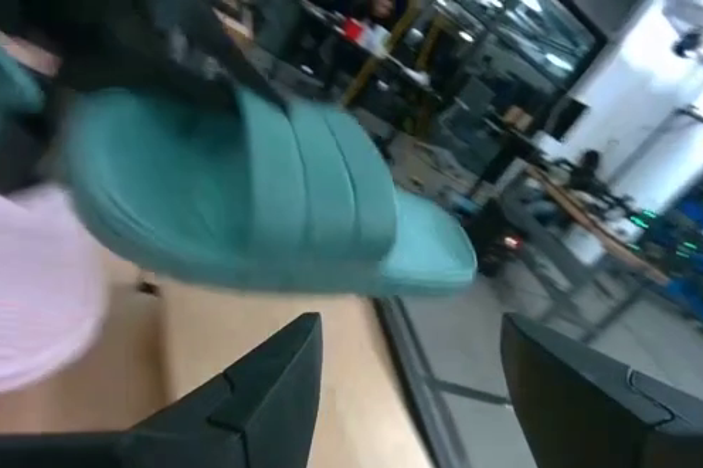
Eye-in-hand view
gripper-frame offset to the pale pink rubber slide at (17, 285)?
left by 21.4cm, down by 5.2cm, forward by 13.7cm
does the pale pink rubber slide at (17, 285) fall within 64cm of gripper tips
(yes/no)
yes
